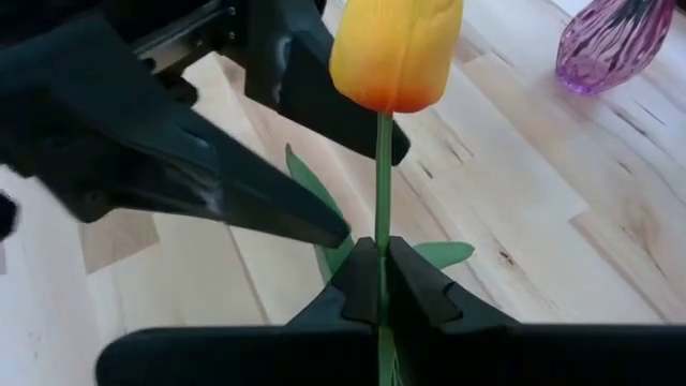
Prompt: Depth difference? pixel (527,194) vs. the orange-yellow tulip-like bud at pixel (396,48).
Response: approx. 15.3 cm

Prompt: How far off is pixel (541,147) from whoever took this picture?
Response: approx. 25.5 cm

Prompt: Pixel (234,219) vs pixel (490,86): is the first one nearer the camera?
Response: yes

Prompt: pixel (221,27) vs pixel (641,266), which is further away
Response: pixel (641,266)

